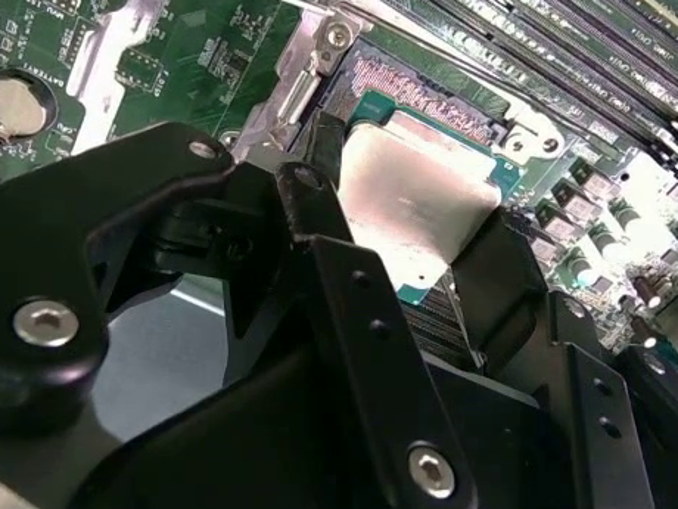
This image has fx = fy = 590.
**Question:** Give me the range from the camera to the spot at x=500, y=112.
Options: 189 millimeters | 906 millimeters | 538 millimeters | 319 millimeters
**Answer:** 189 millimeters

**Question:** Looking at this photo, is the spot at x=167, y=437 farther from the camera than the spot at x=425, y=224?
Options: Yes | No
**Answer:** No

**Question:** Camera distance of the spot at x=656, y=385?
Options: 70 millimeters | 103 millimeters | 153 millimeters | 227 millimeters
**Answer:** 103 millimeters

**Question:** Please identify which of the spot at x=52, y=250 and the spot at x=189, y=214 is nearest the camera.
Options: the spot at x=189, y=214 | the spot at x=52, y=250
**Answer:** the spot at x=52, y=250

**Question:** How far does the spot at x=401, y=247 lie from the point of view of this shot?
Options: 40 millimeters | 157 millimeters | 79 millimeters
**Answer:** 157 millimeters

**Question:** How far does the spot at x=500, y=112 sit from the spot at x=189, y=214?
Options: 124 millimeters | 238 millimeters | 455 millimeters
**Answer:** 124 millimeters

